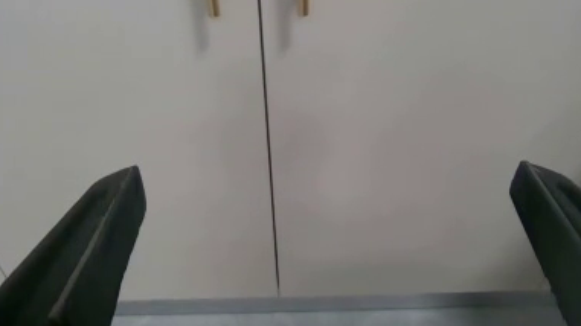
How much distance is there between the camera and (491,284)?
762mm

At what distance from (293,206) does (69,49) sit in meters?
0.32

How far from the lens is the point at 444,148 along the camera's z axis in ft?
1.97

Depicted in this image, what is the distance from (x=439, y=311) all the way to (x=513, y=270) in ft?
0.59

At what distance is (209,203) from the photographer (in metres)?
0.64

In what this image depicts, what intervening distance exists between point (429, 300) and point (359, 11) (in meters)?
0.58

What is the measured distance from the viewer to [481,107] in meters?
0.56

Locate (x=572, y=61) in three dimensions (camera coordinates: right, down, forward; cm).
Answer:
(30.1, -10.7, 53.2)

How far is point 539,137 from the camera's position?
59.2 cm

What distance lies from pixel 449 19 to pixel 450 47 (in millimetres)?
32

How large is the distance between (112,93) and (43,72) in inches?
2.75

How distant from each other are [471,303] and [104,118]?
691 millimetres

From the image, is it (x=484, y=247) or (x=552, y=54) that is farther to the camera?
(x=484, y=247)

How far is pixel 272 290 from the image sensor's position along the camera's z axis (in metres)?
0.76

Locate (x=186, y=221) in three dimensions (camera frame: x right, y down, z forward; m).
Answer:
(-0.138, 0.080, 0.661)

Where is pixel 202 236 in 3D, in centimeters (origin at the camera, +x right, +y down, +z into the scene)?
(-12.2, 10.3, 68.1)

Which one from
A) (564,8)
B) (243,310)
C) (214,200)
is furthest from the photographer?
(243,310)

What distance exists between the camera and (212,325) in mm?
866

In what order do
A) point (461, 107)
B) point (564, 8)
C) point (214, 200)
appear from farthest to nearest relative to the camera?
point (214, 200) > point (461, 107) > point (564, 8)

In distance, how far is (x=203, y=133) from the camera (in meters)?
0.58

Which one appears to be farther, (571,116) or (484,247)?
(484,247)

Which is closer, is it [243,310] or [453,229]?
[453,229]

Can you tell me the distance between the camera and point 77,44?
1.660 feet
